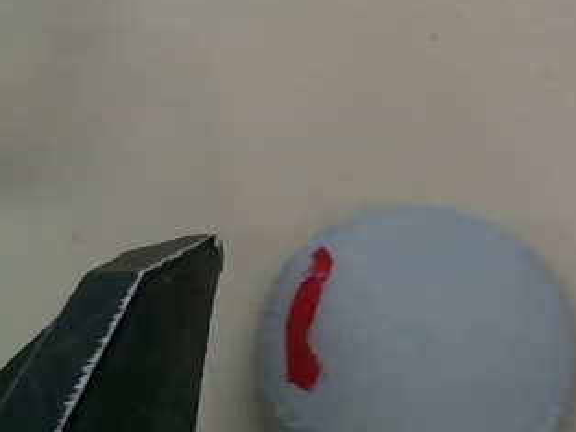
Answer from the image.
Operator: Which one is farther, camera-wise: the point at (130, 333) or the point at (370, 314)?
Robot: The point at (370, 314) is the more distant one.
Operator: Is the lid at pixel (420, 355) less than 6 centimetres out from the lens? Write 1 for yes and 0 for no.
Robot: 0
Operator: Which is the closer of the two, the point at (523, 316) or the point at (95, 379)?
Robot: The point at (95, 379) is closer.
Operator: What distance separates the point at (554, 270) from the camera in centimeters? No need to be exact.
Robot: That's 13 centimetres.
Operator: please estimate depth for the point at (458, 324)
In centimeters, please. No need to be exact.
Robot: About 12 centimetres.
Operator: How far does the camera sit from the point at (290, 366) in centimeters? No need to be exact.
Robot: About 12 centimetres from the camera.
